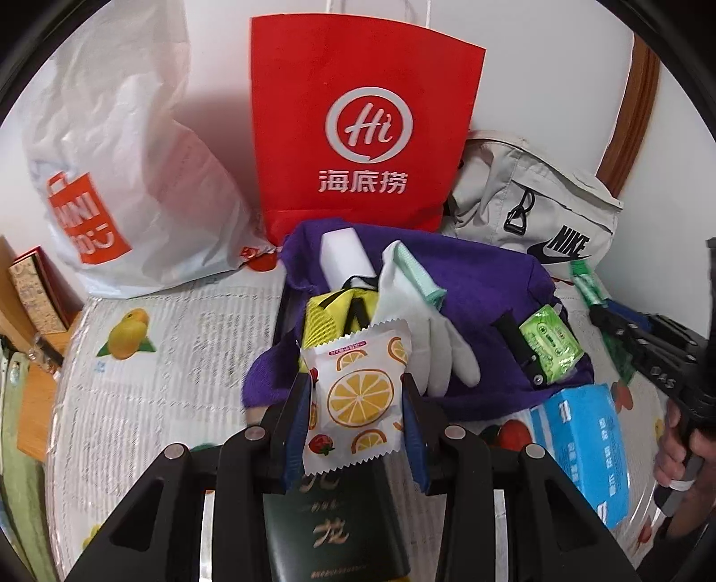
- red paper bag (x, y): (358, 134)
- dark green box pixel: (335, 528)
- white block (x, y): (344, 255)
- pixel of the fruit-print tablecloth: (179, 358)
